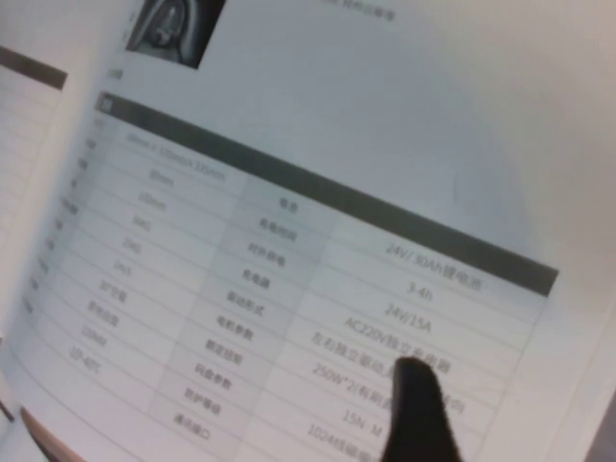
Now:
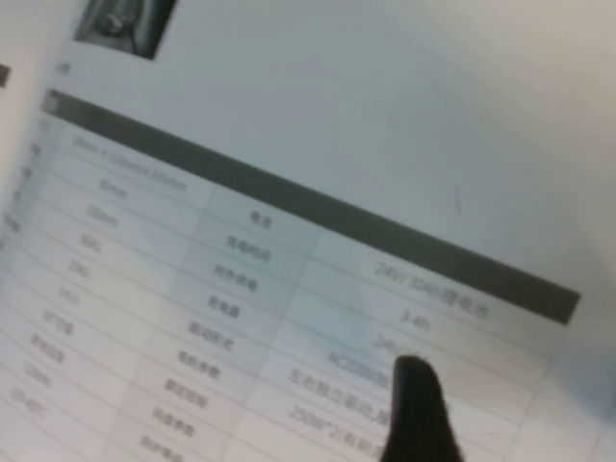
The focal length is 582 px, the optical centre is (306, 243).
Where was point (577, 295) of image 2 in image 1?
[556, 272]
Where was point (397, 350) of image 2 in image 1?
[403, 320]
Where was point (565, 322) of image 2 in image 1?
[546, 294]
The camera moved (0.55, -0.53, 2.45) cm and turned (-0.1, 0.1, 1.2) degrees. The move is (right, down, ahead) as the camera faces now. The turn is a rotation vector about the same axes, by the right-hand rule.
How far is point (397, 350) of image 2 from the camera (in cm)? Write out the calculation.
Match in image 1: (403, 320)
Lens distortion: small
Without the rotation = (403, 320) rotated by (0.1, -0.1, -1.2) degrees = (404, 317)
Disparity in y = 317 - 350 = -33 px
Pixels from centre = 317 - 243 = 74 px
Depth = (focal length · move down - pixels from centre · move ahead) / disparity = (582 · (-0.53) - 74 · 2.45) / (-33) = (-308.46 - 181.3) / (-33) = -489.76 / (-33) = 14.8 cm
